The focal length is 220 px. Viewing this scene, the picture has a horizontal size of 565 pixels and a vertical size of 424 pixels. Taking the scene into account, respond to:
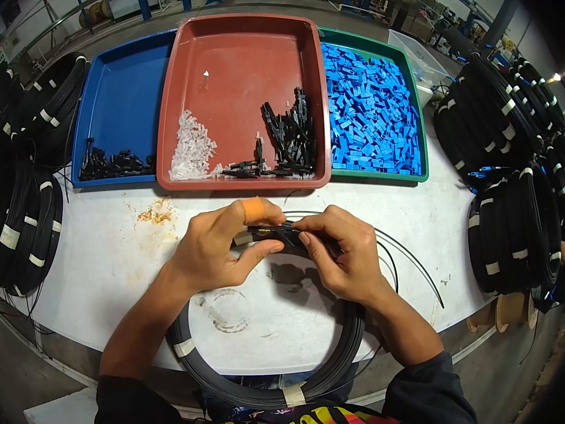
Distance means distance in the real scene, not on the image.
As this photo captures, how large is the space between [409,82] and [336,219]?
0.395 m

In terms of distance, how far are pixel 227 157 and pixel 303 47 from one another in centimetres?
27.6

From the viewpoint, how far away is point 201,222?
18.5 cm

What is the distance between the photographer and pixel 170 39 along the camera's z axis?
29.4 centimetres

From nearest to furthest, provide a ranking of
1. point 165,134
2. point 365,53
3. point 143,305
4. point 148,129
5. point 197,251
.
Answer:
point 197,251
point 143,305
point 165,134
point 148,129
point 365,53

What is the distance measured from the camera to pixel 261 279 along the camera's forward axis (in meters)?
0.300

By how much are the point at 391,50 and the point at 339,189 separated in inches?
15.04

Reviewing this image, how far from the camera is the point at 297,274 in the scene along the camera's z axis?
0.308 meters

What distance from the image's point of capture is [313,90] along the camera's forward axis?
0.342 metres

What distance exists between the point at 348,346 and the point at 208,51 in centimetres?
55.1

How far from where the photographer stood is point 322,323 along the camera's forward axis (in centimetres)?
28.6

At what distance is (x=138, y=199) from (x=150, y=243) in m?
0.084

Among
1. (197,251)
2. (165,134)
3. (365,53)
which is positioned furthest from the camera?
(365,53)

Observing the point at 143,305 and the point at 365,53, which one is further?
the point at 365,53

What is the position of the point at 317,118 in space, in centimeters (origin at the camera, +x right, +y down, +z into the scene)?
(5.9, -15.3, 33.2)

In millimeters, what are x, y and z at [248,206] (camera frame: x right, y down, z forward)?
(-27, -5, 170)

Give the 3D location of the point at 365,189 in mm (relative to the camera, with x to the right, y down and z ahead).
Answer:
(152, -41, 377)

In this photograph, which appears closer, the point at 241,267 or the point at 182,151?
the point at 241,267

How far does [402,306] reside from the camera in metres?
0.233

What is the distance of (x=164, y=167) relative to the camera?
0.955ft

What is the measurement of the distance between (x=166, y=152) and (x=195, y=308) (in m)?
0.241

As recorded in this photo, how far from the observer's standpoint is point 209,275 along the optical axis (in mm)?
196

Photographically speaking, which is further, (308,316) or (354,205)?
(354,205)
